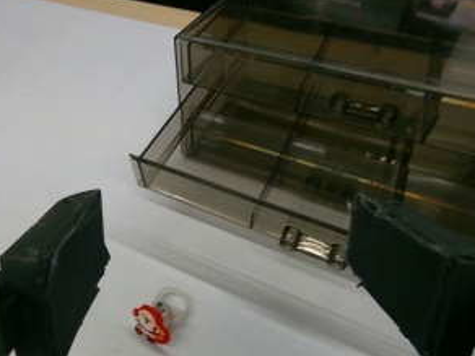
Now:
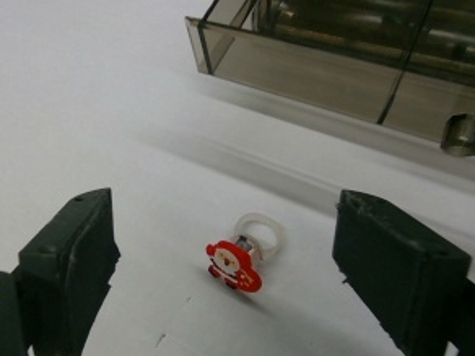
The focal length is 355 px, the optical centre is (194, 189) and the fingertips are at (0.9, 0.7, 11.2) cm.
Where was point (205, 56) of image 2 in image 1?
[142, 177]
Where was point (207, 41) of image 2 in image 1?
[143, 169]
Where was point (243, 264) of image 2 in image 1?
[157, 321]
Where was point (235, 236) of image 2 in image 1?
[154, 302]
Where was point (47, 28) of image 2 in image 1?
[28, 137]
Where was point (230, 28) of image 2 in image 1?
[156, 165]
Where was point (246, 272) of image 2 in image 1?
[160, 327]
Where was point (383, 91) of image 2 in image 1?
[248, 209]
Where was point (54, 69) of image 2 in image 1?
[29, 169]
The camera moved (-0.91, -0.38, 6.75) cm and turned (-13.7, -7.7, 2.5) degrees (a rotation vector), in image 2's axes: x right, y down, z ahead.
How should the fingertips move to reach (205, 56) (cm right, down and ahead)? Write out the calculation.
Same point in image 1: (142, 177)
Lens distortion: small
Without the rotation = (142, 177) rotated by (13.7, 7.7, -2.5) degrees = (187, 91)
Shift in y = 91 − 56 = 35 px
Pixels from centre = 91 − 189 = -98 px
Depth = (focal length × move down − pixels from centre × move ahead) ÷ shift = (355 × (-0.38) − (-98) × 6.75) ÷ 35 = (-134.9 − (-661.5)) ÷ 35 = 526.6 ÷ 35 = 15.0 cm
Right of the camera = (x − centre x) × depth ÷ focal length = (205 − 194) × 15.0 ÷ 355 = 0.5 cm
Down from the camera = (y − centre y) × depth ÷ focal length = (56 − 189) × 15.0 ÷ 355 = -5.6 cm
Offset = (right, down, depth) − fingertips = (0.5, -5.6, 15.0) − (0.9, 0.7, 11.2) = (-0.4, -6.3, 3.8) cm
Would closing now pinch that exact spot? no
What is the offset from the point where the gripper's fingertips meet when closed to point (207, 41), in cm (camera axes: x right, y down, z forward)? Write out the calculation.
Same point in image 1: (143, 169)
Lens distortion: small
Without the rotation = (143, 169) rotated by (13.7, 7.7, -2.5) degrees = (187, 83)
Shift in y = 83 − 41 = 42 px
Pixels from centre = 83 − 189 = -106 px
Depth = (focal length × move down − pixels from centre × move ahead) ÷ shift = (355 × (-0.38) − (-106) × 6.75) ÷ 42 = (-134.9 − (-715.5)) ÷ 42 = 580.6 ÷ 42 = 13.8 cm
Right of the camera = (x − centre x) × depth ÷ focal length = (207 − 194) × 13.8 ÷ 355 = 0.5 cm
Down from the camera = (y − centre y) × depth ÷ focal length = (41 − 189) × 13.8 ÷ 355 = -5.8 cm
Offset = (right, down, depth) − fingertips = (0.5, -5.8, 13.8) − (0.9, 0.7, 11.2) = (-0.4, -6.5, 2.6) cm
Would closing now pinch that exact spot? no
